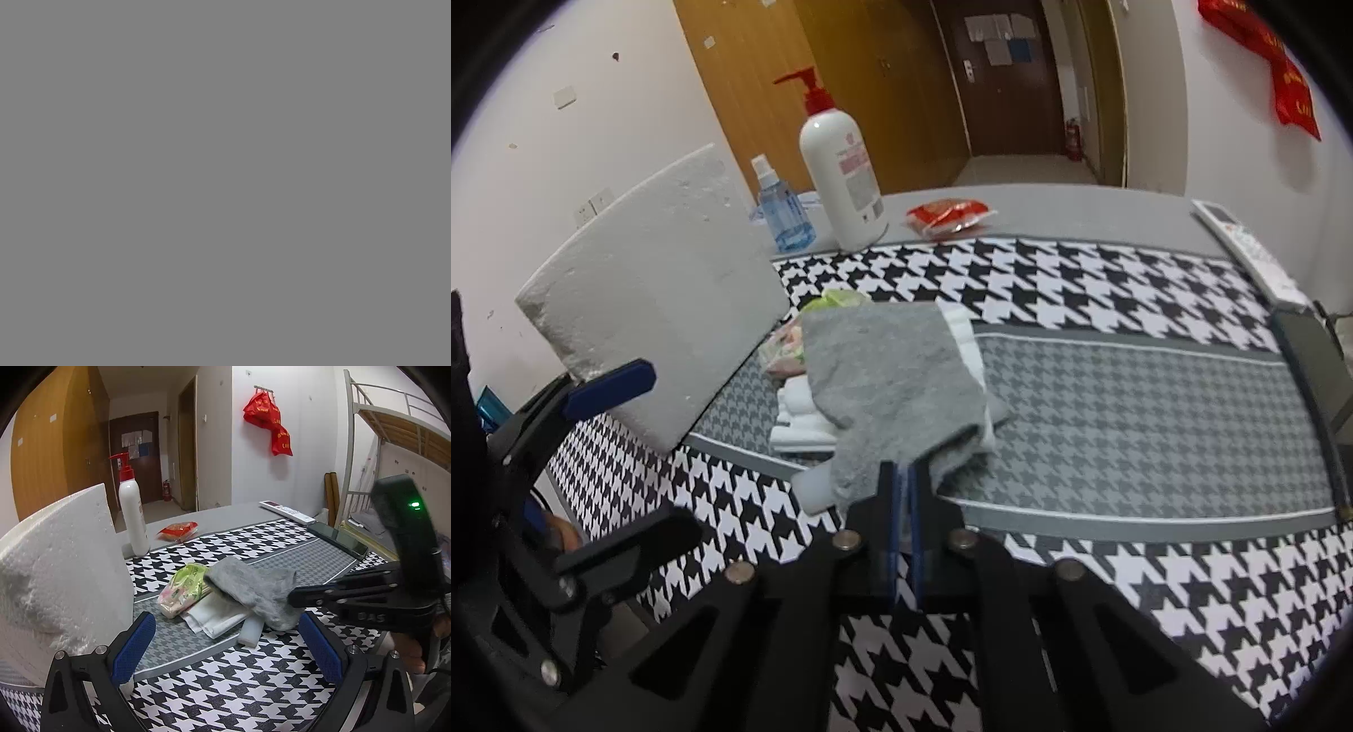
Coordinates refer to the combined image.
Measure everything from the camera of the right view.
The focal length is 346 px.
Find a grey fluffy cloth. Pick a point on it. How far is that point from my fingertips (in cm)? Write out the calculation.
Where the fingertips would meet: at (906, 477), depth ~ 12.9 cm
Grey fluffy cloth: at (884, 377), depth ~ 15.5 cm
Forward = object depth - fingertip depth = 15.5 - 12.9 = 2.6 cm
Right of the fingertips ~ -0.9 cm
Down from the fingertips ~ -3.9 cm
Total distance = sqrt(forward**2 + right**2 + down**2) = sqrt(2.6**2 + (-0.9)**2 + (-3.9)**2) = 4.8 cm
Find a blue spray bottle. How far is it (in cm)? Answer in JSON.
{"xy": [783, 209], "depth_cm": 35.1}
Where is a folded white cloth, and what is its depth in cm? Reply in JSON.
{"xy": [800, 406], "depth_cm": 18.9}
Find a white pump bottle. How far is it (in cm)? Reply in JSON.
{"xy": [845, 180], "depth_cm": 27.3}
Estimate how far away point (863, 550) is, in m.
0.077
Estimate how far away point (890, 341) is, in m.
0.164
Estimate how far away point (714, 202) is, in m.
0.195
